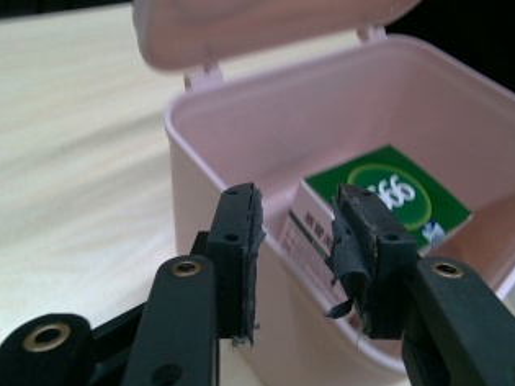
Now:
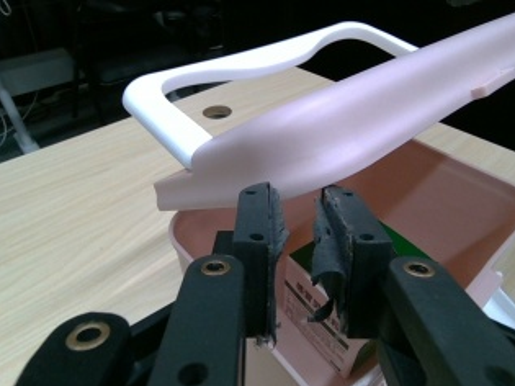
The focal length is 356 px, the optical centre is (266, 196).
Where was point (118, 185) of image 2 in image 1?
[90, 82]
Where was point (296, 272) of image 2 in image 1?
[309, 199]
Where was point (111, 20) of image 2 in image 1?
out of view
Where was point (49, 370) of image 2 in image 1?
on the gripper
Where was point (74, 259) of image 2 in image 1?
[29, 158]
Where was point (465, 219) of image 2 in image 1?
[501, 171]
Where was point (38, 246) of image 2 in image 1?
out of view
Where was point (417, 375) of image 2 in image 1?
on the gripper
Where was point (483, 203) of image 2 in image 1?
out of view
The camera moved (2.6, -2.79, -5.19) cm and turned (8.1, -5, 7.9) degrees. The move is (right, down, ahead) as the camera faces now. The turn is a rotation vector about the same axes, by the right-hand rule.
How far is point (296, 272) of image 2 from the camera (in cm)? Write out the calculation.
In image 1: (309, 199)
Lens distortion: small
Without the rotation = (309, 199) rotated by (-8.1, 5, -7.9) degrees = (345, 242)
Disparity in x = 345 - 296 = 49 px
Pixels from centre = 345 - 266 = 79 px
Depth = (focal length * move right - pixels from centre * move ahead) / disparity = (356 * 2.6 - 79 * (-5.19)) / 49 = (925.6 - (-410.01)) / 49 = 1335.61 / 49 = 27.3 cm
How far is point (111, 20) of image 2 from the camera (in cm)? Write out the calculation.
In image 1: out of view, so can't triangulate
Depth ≈ 116.7 cm
